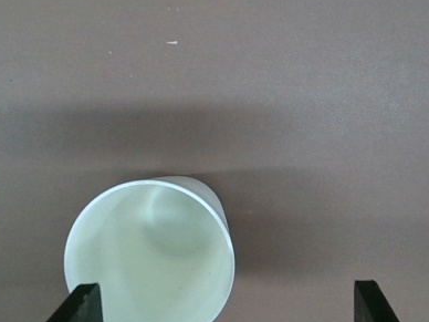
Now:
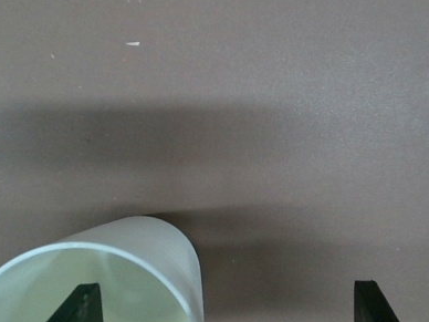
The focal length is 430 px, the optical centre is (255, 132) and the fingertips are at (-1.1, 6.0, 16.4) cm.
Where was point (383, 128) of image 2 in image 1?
[367, 109]
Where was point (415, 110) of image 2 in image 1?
[392, 94]
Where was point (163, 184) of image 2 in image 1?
[195, 151]
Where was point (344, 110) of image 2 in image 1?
[336, 94]
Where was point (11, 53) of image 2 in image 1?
[78, 50]
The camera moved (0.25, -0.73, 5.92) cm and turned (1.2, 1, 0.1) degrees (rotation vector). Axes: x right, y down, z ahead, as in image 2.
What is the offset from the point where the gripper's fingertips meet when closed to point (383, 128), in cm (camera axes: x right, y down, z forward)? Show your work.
Match in image 1: (367, 109)
Lens distortion: small
With the camera's turn undone = (367, 109) rotated by (-1.2, -1, -0.1) degrees = (359, 118)
Shift in x = 359 - 383 = -24 px
Pixels from centre = 359 - 255 = 104 px
Depth = (focal length · move right - pixels from centre · move ahead) / shift = (430 · 0.25 - 104 · 5.92) / (-24) = (107.5 - 615.68) / (-24) = -508.18 / (-24) = 21.2 cm
Right of the camera = (x - centre x) · depth / focal length = (383 - 255) · 21.2 / 430 = 6.3 cm
Down from the camera = (y - centre y) · depth / focal length = (128 - 132) · 21.2 / 430 = -0.2 cm
Offset = (right, down, depth) - fingertips = (6.3, -0.2, 21.2) - (-1.1, 6.0, 16.4) = (7.4, -6.2, 4.8) cm
Between the fingers? no
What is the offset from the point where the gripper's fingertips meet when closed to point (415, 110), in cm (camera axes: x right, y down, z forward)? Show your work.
Match in image 1: (392, 94)
Lens distortion: small
With the camera's turn undone = (392, 94) rotated by (-1.2, -1, -0.1) degrees = (384, 103)
Shift in x = 384 - 415 = -31 px
Pixels from centre = 384 - 255 = 129 px
Depth = (focal length · move right - pixels from centre · move ahead) / shift = (430 · 0.25 - 129 · 5.92) / (-31) = (107.5 - 763.68) / (-31) = -656.18 / (-31) = 21.2 cm
Right of the camera = (x - centre x) · depth / focal length = (415 - 255) · 21.2 / 430 = 7.9 cm
Down from the camera = (y - centre y) · depth / focal length = (110 - 132) · 21.2 / 430 = -1.1 cm
Offset = (right, down, depth) - fingertips = (7.9, -1.1, 21.2) - (-1.1, 6.0, 16.4) = (9.0, -7.1, 4.8) cm
Between the fingers? no
